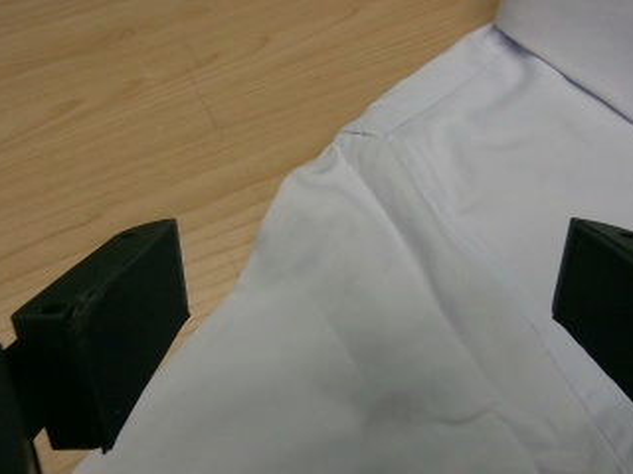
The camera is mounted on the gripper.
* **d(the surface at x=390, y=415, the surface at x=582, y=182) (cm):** 13.0
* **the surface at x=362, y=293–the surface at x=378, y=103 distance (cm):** 10.0
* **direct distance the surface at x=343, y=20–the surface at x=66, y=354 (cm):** 26.9
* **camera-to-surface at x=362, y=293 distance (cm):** 16.2
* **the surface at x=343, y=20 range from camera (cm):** 27.5
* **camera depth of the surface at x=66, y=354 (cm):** 6.3
